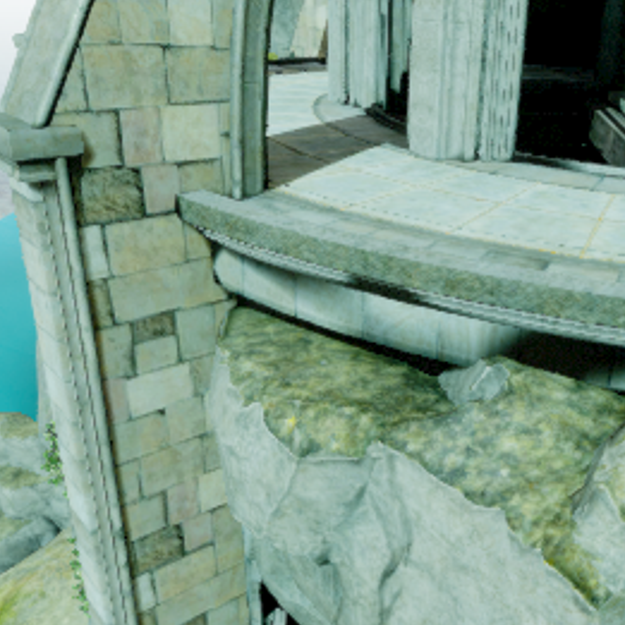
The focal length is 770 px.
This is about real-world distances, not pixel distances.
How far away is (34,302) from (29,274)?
0.79ft

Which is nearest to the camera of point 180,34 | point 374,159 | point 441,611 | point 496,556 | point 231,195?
point 496,556

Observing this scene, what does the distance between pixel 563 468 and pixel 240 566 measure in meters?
4.70

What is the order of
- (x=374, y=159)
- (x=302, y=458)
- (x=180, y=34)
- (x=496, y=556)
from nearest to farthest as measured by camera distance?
(x=496, y=556), (x=302, y=458), (x=180, y=34), (x=374, y=159)

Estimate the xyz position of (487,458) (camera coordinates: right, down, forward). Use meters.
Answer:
(1.03, 0.85, 4.30)

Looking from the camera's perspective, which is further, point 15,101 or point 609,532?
point 15,101

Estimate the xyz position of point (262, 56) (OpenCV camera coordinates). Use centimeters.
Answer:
(-33, -199, 625)

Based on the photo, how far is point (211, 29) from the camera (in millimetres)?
6017

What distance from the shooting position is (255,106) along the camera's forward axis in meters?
6.36

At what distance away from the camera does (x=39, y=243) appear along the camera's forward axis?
19.6 ft

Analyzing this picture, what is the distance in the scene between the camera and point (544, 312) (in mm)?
4478

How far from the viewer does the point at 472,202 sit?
21.3 feet

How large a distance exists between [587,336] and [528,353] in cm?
45

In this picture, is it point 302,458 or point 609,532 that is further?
point 302,458

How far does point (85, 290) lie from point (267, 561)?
3.16 m

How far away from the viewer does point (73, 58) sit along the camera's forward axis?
18.2ft

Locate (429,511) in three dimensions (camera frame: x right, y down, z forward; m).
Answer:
(0.70, 1.15, 4.32)

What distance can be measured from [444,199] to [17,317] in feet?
142

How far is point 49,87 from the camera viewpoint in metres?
5.53

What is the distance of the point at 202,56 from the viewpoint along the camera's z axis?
6.04 m

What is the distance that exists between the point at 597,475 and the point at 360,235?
7.80 feet

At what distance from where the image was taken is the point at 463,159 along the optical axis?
7954mm

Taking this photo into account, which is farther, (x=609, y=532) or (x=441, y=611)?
(x=441, y=611)
